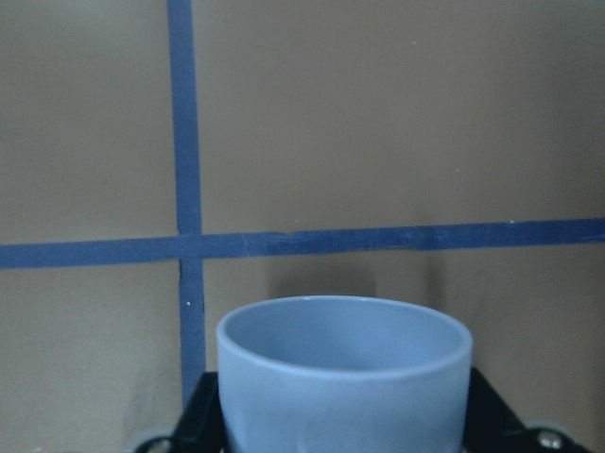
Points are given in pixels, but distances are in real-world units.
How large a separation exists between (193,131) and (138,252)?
5.4cm

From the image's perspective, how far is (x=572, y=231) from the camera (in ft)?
0.581

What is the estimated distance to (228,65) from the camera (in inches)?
7.07

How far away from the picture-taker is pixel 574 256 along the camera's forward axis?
0.177m

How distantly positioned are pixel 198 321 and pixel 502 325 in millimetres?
123

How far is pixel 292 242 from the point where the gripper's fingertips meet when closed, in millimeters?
58

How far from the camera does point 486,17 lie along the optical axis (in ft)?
0.584

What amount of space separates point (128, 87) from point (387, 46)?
0.352 ft

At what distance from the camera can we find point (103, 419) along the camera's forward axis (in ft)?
0.588

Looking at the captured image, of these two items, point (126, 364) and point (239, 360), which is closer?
point (239, 360)

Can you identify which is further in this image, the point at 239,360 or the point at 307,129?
the point at 307,129

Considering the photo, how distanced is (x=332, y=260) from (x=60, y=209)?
0.114 m

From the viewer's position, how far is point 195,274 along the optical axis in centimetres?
17.9

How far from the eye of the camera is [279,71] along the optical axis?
0.179 metres

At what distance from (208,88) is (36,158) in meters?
0.077

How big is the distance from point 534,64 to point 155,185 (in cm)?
16.2

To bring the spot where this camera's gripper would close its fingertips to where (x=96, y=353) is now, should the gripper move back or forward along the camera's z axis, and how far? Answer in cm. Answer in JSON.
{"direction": "forward", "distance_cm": 1.9}

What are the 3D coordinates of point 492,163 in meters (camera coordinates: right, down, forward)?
(0.077, -0.026, 0.178)

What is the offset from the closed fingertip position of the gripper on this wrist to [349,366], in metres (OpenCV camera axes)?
(0.005, -0.005, 0.006)

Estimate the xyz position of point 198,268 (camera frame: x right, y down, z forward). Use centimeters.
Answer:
(-4.3, 1.7, 17.9)

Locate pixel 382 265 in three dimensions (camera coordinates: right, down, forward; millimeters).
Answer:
(32, 15, 178)

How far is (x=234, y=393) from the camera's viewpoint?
0.123m

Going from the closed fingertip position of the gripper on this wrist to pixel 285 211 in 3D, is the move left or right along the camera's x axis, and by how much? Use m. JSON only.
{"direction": "left", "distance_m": 0.020}

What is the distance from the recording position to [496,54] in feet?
0.584
